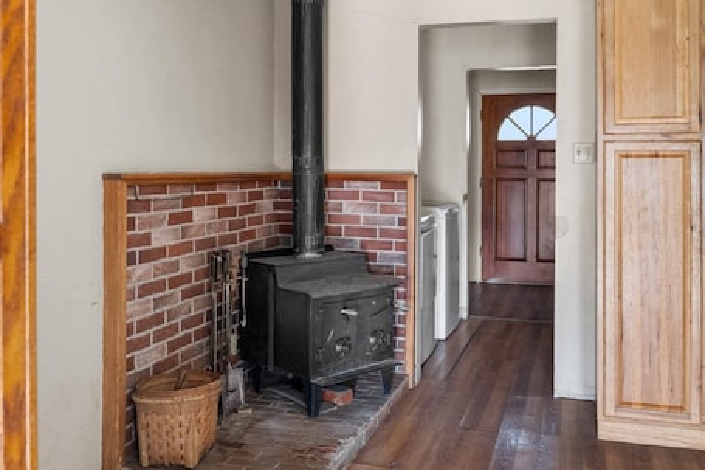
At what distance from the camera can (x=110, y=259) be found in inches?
104

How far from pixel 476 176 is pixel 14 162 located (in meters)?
6.80

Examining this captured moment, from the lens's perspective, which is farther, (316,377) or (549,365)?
(549,365)

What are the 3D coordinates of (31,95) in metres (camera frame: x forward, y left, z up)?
(0.71, 0.31, 0.14)

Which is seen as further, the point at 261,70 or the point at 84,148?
the point at 261,70

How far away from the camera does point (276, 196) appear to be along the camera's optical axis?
4064mm

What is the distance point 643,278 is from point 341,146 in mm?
1821

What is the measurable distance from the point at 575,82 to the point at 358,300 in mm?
1606

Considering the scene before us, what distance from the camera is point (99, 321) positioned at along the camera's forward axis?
104 inches

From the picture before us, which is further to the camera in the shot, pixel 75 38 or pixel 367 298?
pixel 367 298

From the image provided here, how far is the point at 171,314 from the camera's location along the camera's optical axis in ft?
9.79

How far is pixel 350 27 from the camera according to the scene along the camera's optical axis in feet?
13.1

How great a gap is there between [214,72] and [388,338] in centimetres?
154

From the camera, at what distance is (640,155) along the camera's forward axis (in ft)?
9.97

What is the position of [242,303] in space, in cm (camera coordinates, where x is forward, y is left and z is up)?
(344, 53, -33)

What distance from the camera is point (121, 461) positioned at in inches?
107

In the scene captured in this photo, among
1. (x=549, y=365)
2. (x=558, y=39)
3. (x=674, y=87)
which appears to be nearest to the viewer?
(x=674, y=87)

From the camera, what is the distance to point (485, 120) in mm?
7358

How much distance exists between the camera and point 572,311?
3672mm

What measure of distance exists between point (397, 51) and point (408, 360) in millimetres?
1717

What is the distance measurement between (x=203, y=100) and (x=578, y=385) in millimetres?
2418

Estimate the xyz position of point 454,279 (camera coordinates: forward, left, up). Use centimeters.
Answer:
(530, -78, -34)

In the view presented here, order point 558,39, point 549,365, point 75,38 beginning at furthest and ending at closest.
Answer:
point 549,365 → point 558,39 → point 75,38
